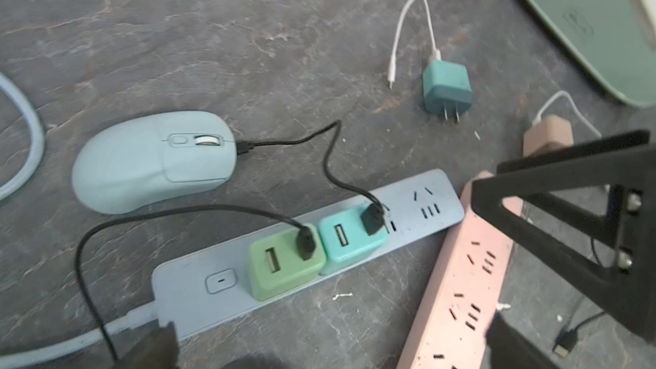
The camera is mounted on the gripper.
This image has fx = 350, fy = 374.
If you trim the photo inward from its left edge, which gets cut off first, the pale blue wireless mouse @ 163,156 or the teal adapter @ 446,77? the pale blue wireless mouse
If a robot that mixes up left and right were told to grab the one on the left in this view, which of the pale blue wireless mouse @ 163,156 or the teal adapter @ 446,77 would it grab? the teal adapter
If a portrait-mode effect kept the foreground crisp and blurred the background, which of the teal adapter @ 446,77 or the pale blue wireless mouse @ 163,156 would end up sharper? the pale blue wireless mouse
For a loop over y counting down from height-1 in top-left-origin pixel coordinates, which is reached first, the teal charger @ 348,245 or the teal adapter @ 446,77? the teal charger
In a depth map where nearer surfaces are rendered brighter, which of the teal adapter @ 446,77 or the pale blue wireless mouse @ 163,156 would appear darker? the teal adapter
